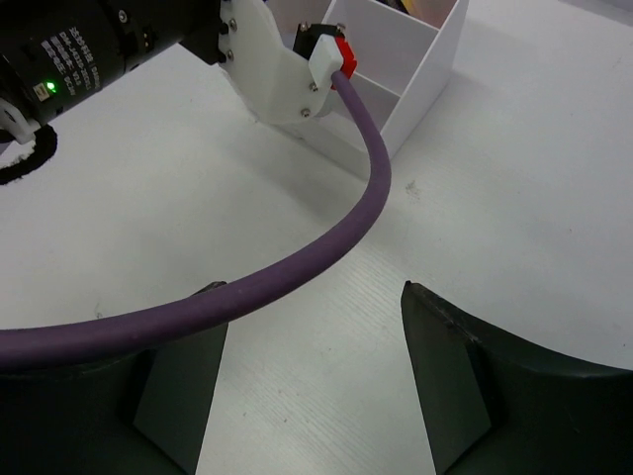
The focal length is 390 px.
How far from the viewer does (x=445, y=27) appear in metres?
0.292

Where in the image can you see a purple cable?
[366, 198]

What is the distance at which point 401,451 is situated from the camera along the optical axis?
32.3cm

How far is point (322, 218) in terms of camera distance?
0.395m

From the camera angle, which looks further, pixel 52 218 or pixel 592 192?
pixel 52 218

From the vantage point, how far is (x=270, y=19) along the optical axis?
7.45 inches

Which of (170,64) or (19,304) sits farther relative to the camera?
(170,64)

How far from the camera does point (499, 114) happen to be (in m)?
0.384

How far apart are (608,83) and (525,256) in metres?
0.190

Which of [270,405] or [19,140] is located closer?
[19,140]

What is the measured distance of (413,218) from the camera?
1.229 feet

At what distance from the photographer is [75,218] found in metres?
0.464

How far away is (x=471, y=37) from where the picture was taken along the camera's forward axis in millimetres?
414

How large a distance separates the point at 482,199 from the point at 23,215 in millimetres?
537

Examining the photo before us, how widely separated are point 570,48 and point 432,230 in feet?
0.763

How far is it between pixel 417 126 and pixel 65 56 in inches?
12.67

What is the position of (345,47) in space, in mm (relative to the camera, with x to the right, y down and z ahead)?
(16, -94, 192)

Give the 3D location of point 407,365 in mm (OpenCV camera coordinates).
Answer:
(83, 113, 340)
